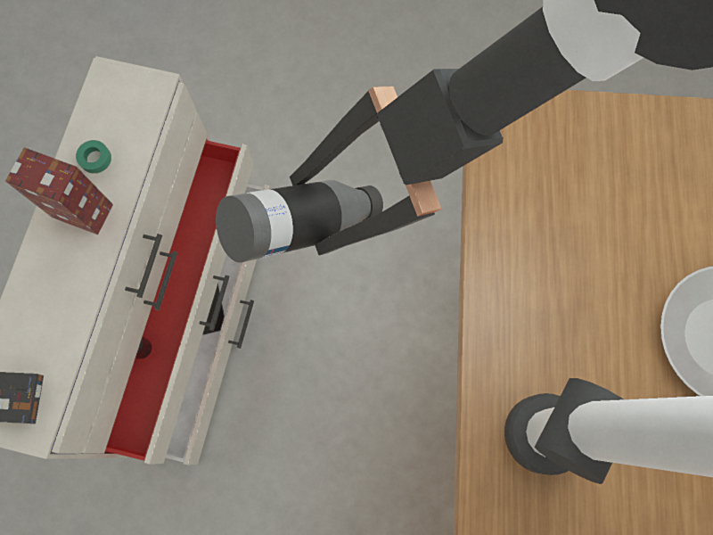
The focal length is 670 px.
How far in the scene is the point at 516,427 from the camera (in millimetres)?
801

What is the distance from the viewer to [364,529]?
1.657 meters

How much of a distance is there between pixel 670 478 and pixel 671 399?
37.8 centimetres

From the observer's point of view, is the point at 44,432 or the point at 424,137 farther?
the point at 44,432

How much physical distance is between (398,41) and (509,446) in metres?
1.508

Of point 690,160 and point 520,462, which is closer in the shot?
point 520,462

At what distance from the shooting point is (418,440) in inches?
67.48

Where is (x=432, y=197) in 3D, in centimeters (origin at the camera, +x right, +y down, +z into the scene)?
(5.1, -4.7, 44.7)

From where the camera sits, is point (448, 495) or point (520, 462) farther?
point (448, 495)

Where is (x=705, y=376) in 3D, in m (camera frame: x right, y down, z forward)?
(0.439, 0.137, 0.845)

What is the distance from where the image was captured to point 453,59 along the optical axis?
200.7 cm

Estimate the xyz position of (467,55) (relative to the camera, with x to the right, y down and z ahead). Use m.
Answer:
(0.332, -0.634, 2.011)

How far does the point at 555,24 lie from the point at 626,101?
0.703m

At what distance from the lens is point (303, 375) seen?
175.7 centimetres

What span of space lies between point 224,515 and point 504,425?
106.4 cm

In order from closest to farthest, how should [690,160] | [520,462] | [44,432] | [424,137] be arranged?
1. [424,137]
2. [520,462]
3. [690,160]
4. [44,432]

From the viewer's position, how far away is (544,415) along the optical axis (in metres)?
0.749

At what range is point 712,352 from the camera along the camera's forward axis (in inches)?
33.73

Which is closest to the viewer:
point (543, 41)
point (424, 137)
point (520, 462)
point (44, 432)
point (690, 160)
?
point (543, 41)

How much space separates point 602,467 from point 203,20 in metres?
1.824

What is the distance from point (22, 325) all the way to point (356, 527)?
3.037ft

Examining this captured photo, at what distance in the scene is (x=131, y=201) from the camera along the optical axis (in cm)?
125.8

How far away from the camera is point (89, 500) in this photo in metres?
1.673
